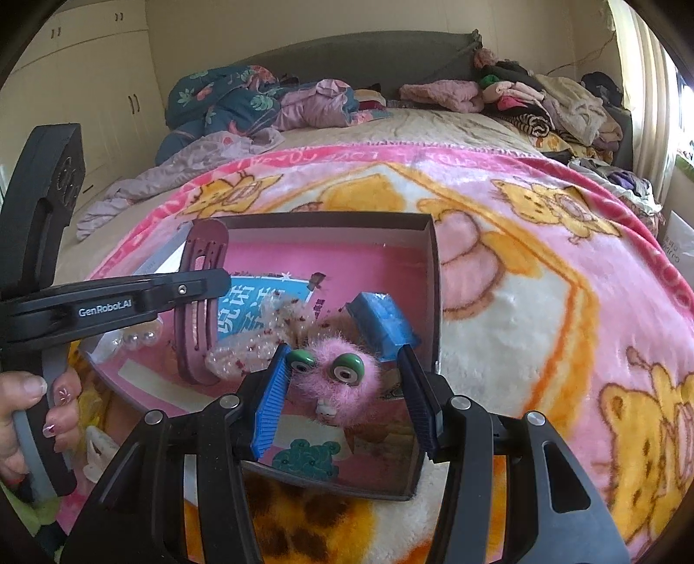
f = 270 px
<question>Work out how far pixel (211, 286) is from the camera's viewpoint.
A) 9.1 cm
B) 15.4 cm
C) 26.2 cm</question>
<answer>B</answer>
<question>Is pixel (543, 336) less than 10 cm out from the lens?
A) Yes
B) No</question>
<answer>B</answer>
<question>What is the distance between the camera and pixel (211, 240)?
A) 15.8 cm
B) 3.0 cm
C) 5.2 cm
D) 9.1 cm</question>
<answer>A</answer>
<question>Which of pixel (447, 211) and pixel (197, 97) is at the front, depth-wise?
A) pixel (197, 97)
B) pixel (447, 211)</question>
<answer>B</answer>
